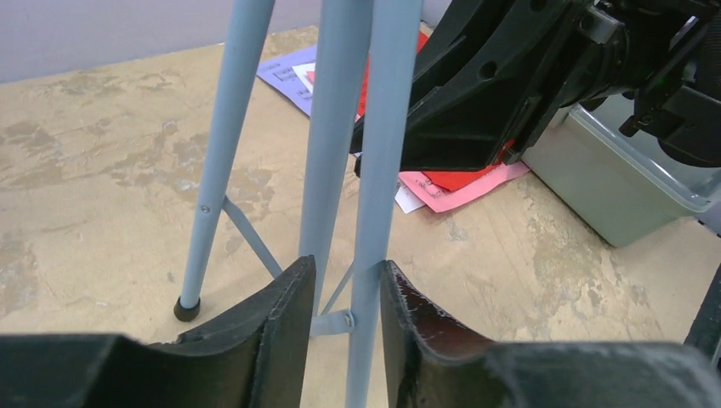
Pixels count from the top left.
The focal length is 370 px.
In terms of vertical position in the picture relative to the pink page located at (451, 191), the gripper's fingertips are further down.
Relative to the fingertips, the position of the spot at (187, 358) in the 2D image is lower.
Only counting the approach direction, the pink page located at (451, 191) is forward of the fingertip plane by 9 inches.
